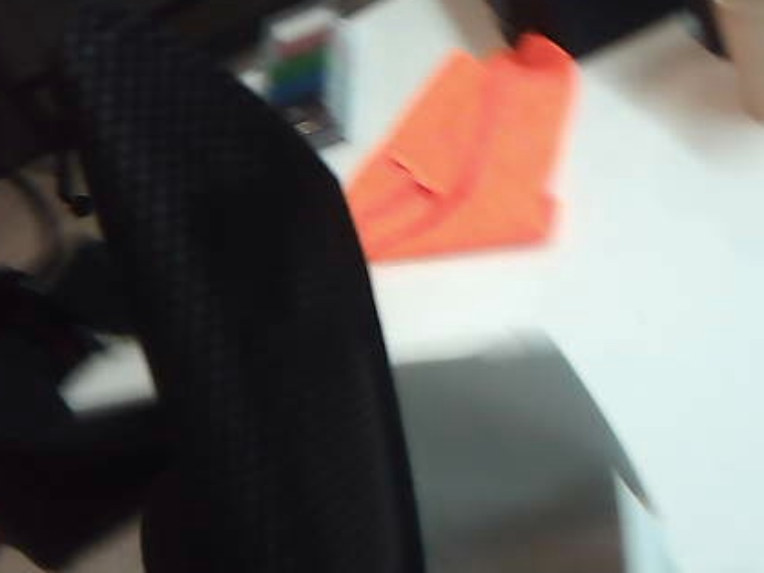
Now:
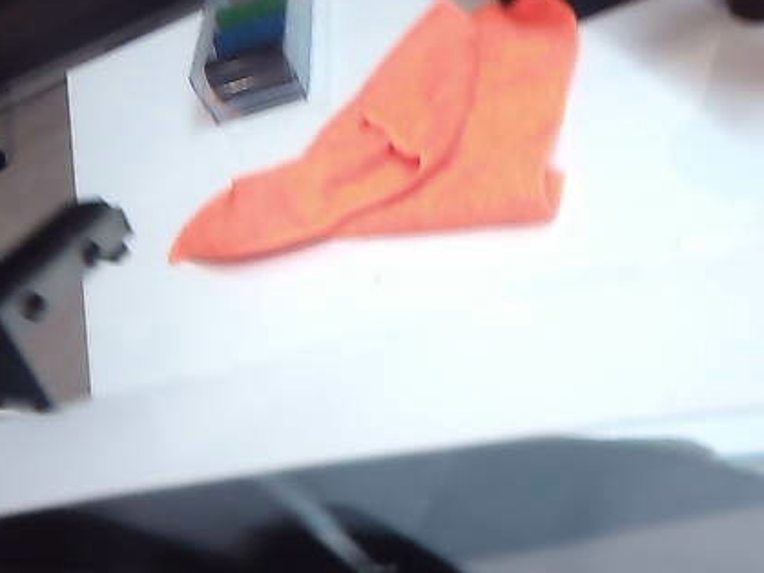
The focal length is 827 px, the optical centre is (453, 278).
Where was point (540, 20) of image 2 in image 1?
[542, 65]
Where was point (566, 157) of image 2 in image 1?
[561, 186]
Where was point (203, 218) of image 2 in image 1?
hidden
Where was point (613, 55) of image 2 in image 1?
[607, 93]
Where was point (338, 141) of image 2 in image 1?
[371, 179]
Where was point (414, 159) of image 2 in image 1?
[435, 193]
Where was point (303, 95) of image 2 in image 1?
[342, 139]
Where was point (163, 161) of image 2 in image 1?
hidden
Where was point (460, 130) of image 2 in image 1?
[473, 165]
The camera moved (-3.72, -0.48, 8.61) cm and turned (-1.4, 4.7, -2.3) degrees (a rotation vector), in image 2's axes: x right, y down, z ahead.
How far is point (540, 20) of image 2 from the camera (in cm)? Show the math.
Same point in image 1: (542, 65)
Lens distortion: small
With the camera's turn undone = (542, 65) rotated by (1.4, -4.7, 2.3) degrees = (483, 47)
Shift in x = 483 − 540 = -57 px
Pixels from centre = 483 − 453 = 30 px
Depth = (focal length × move right − pixels from centre × move ahead) ÷ shift = (827 × (-3.72) − 30 × 8.61) ÷ (-57) = (-3076.44 − 258.3) ÷ (-57) = -3334.74 ÷ (-57) = 58.5 cm
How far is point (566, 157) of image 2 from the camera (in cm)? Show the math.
Same point in image 1: (561, 186)
Lens distortion: small
With the camera's turn undone = (561, 186) rotated by (1.4, -4.7, 2.3) degrees = (497, 169)
Shift in x = 497 − 566 = -69 px
Pixels from centre = 497 − 453 = 44 px
Depth = (focal length × move right − pixels from centre × move ahead) ÷ shift = (827 × (-3.72) − 44 × 8.61) ÷ (-69) = (-3076.44 − 378.84) ÷ (-69) = -3455.28 ÷ (-69) = 50.1 cm
